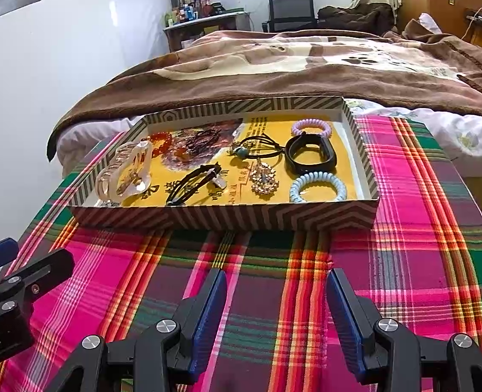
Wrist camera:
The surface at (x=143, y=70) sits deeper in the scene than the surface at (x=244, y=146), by 56.8 cm.
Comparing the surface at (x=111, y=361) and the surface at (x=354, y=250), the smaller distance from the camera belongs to the surface at (x=111, y=361).
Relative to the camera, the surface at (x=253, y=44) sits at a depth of 111.1 cm.
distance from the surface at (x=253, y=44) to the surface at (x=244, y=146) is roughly 102.6 cm
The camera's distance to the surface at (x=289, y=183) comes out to 26.4 cm.
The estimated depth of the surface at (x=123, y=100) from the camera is 70.5 cm.
